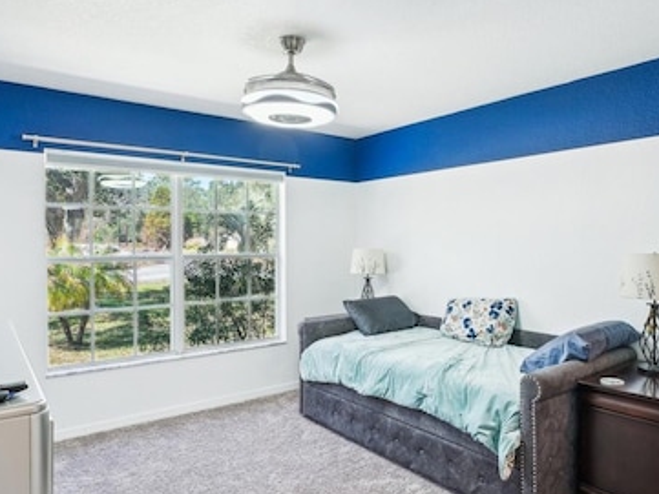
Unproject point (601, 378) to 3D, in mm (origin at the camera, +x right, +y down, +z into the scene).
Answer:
(1415, 680, 2520)

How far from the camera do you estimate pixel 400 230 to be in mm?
4743

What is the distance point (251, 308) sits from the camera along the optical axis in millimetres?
4746

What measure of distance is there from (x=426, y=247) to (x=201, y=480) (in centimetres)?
252

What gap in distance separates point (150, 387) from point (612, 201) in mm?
3607

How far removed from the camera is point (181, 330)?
14.2 feet

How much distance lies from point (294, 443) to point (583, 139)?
2.84 metres

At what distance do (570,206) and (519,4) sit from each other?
156 cm

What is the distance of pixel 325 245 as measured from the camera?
16.6 ft

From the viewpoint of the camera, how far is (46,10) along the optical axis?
2.55 metres

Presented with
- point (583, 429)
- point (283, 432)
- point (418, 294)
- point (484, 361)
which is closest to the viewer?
point (583, 429)

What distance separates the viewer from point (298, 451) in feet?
11.2

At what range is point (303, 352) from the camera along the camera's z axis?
13.3ft

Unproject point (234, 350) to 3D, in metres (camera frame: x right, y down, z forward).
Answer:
(-0.78, 0.88, 4.49)

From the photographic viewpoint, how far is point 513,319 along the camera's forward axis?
11.9ft

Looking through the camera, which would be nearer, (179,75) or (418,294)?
(179,75)

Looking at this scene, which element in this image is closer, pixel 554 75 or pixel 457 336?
pixel 554 75

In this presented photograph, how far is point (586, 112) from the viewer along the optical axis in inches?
127

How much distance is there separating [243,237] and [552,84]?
2868 millimetres

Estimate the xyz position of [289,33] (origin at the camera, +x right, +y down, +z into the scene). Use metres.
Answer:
(-0.20, -1.12, 2.68)

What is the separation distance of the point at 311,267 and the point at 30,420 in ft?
12.5

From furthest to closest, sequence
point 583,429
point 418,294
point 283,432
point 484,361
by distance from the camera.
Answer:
point 418,294 > point 283,432 > point 484,361 > point 583,429

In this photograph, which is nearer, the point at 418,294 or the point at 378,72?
the point at 378,72
